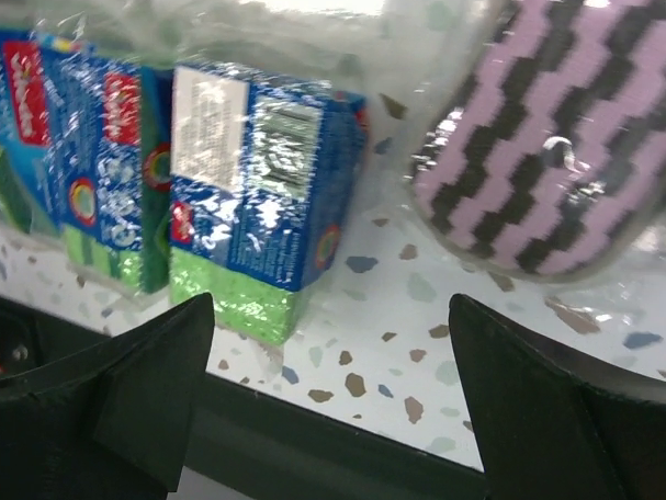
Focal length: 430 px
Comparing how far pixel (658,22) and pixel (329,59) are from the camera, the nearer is pixel (658,22).
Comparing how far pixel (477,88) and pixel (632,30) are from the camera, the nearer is pixel (632,30).
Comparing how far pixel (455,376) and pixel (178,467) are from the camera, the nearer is pixel (178,467).
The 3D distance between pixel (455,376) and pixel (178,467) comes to 183 mm.
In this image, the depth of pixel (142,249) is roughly 217 mm.
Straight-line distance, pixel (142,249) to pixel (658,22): 223 mm.
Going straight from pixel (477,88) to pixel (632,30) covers 47 mm.
